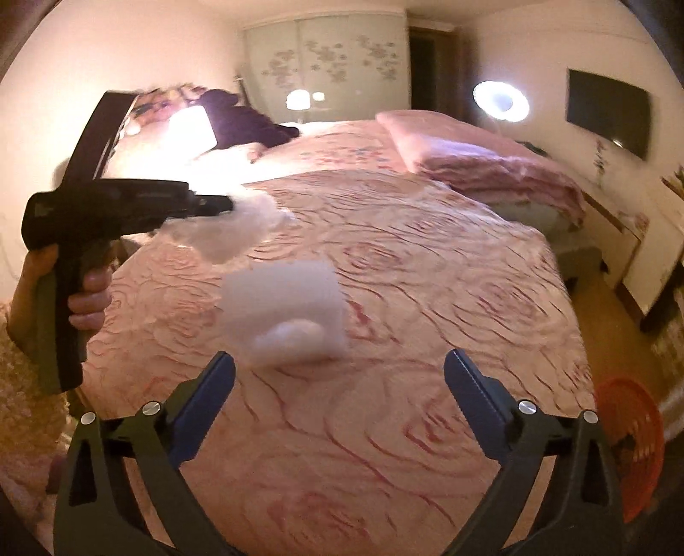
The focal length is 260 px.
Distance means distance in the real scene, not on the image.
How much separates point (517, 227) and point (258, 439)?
16.92 inches

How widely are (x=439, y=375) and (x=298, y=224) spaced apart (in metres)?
0.26

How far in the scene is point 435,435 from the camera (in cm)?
14.7

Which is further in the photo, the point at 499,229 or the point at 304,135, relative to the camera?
the point at 304,135

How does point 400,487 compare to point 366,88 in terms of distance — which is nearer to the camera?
point 400,487

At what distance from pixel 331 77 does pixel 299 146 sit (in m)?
2.47

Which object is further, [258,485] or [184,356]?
[184,356]

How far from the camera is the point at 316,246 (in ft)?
1.02

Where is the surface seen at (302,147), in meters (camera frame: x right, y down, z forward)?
(-0.206, -0.755, 1.334)

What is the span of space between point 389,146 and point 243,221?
4.049ft

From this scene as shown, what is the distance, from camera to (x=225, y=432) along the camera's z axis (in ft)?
0.50

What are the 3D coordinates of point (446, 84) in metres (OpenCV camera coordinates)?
(1.541, -2.841, 2.776)

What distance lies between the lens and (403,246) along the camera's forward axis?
0.30 m

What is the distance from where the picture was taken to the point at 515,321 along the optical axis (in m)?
0.21

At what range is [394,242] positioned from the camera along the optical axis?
310 mm

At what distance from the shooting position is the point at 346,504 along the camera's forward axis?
0.382 ft

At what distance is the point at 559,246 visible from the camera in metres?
0.82

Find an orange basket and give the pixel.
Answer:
(629,449)

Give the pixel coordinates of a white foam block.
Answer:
[287, 295]
